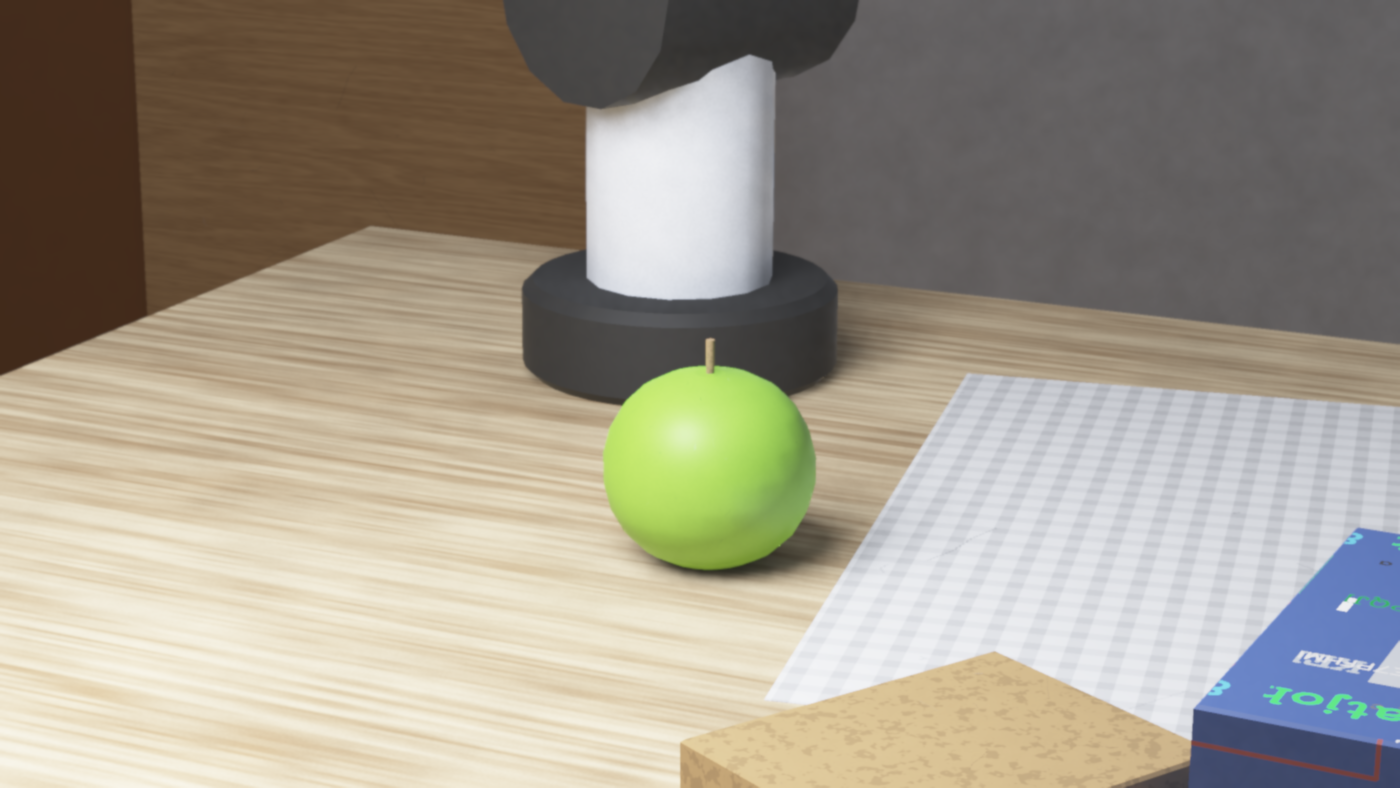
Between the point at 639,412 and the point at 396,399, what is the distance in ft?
0.673

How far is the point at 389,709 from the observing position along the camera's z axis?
2.444ft

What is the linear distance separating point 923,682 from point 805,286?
14.54 inches

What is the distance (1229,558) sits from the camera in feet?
2.823

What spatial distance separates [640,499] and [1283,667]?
27.7 centimetres

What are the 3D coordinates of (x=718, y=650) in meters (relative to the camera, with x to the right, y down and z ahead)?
(0.005, 0.071, 0.786)

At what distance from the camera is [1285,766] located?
56.1 centimetres

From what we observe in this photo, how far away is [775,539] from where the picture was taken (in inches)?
32.85

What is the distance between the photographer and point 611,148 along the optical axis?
1.011m

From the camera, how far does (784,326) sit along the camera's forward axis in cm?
100.7

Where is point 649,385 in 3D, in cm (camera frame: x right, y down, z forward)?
(-1.5, -0.3, 84.2)

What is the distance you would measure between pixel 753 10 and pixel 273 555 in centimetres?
26.6

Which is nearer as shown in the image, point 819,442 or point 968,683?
point 968,683

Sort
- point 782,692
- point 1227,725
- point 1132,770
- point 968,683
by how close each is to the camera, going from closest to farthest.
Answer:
point 1227,725, point 1132,770, point 968,683, point 782,692

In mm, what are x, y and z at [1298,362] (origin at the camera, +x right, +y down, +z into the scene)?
(225, -12, 1069)

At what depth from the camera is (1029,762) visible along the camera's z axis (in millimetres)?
637

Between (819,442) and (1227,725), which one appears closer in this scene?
(1227,725)

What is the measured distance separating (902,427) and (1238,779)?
427mm

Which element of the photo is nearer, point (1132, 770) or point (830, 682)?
point (1132, 770)

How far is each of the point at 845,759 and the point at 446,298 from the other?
54.5 cm

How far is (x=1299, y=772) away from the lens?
56.0 centimetres

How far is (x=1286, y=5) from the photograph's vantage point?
10.281ft

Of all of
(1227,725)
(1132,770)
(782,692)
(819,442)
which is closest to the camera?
(1227,725)
